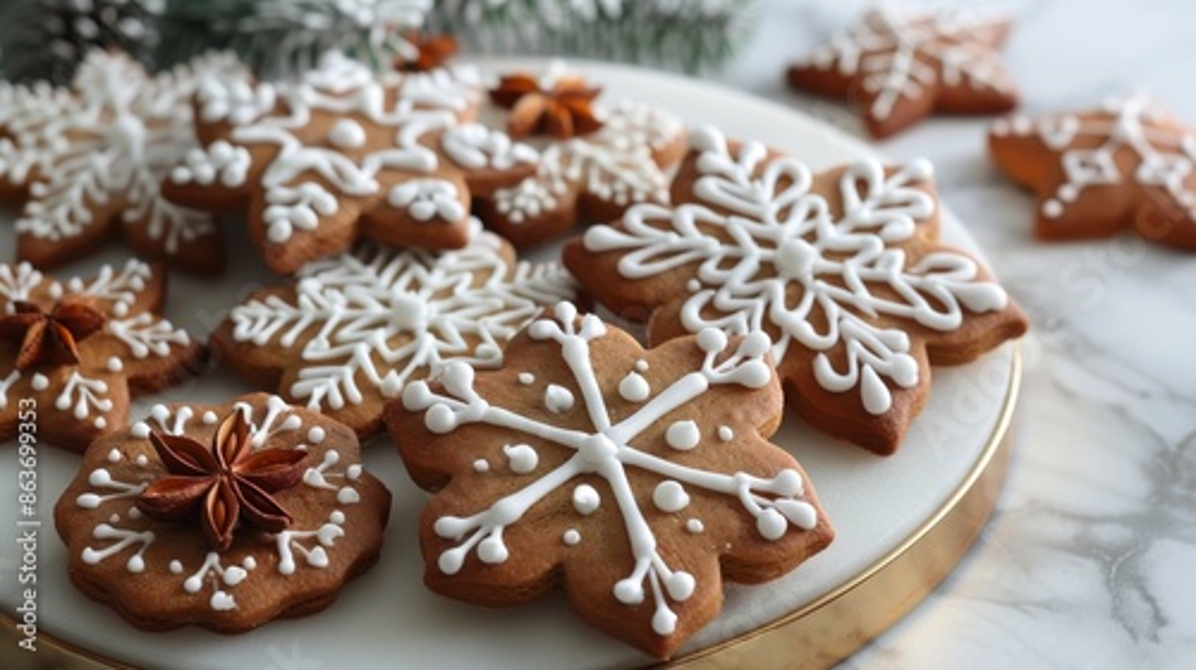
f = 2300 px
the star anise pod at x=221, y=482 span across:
1.1 inches.
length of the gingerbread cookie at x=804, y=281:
3.2 inches.
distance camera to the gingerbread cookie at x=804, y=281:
16.6 inches.
